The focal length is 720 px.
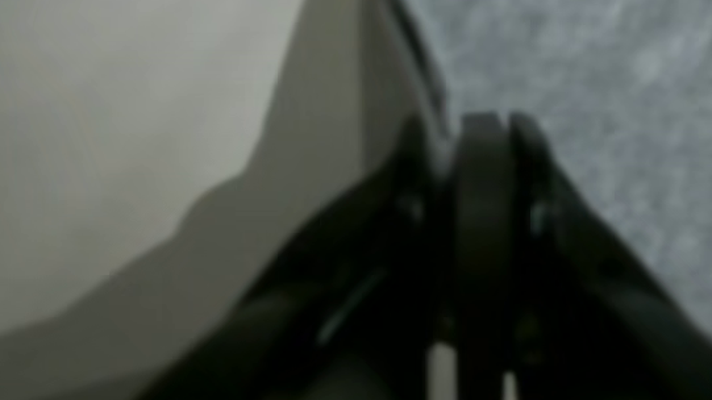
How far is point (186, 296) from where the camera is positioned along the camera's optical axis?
106 millimetres

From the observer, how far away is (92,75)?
0.103m

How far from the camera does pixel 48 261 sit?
0.333 feet

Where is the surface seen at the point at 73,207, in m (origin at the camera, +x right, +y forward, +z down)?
(-0.037, 0.102, 0.001)

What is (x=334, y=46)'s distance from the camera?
11.3 cm

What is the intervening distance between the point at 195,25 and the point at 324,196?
0.031 metres

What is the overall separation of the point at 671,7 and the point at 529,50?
3.6 cm

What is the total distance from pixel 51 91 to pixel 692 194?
0.113 metres

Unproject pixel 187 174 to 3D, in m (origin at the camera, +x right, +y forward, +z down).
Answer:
(-0.023, 0.107, -0.004)

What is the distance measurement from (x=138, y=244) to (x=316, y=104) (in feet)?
0.106

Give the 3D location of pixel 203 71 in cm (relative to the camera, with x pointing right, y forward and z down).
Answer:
(-2.2, 10.8, -1.9)

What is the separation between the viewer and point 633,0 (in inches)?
5.19

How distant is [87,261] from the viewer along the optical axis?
10.3 centimetres

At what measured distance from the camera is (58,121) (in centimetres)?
10.2

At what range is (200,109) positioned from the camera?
0.107 metres

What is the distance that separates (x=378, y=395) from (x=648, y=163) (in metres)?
0.073

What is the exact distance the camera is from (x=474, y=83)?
4.73 inches

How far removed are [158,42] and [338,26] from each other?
0.027 m
